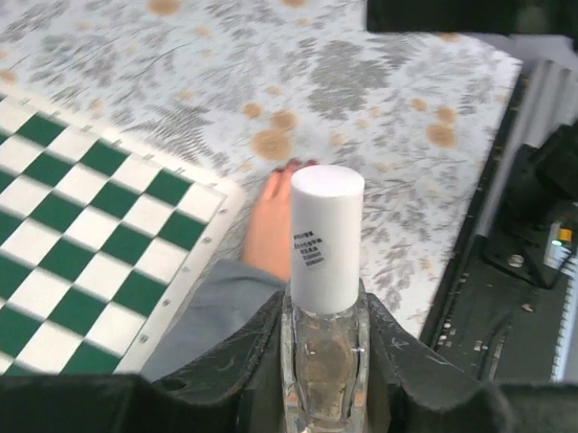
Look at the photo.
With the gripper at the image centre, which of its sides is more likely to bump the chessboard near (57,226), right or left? left
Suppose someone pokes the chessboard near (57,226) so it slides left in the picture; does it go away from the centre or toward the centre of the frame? away from the centre
